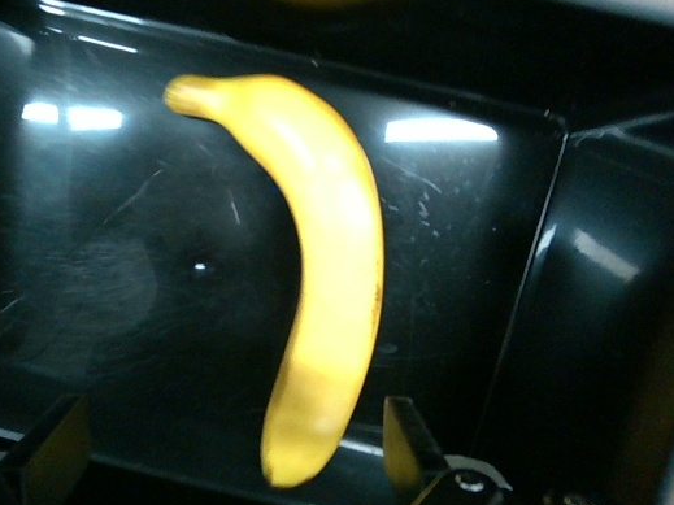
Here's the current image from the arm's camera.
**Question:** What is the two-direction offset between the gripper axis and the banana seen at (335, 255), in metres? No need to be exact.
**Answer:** 0.04 metres to the right, then 0.05 metres up

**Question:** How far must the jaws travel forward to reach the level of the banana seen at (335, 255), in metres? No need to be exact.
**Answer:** 0.04 metres

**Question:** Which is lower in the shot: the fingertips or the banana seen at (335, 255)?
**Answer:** the fingertips

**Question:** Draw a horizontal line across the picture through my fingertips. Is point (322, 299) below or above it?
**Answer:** above

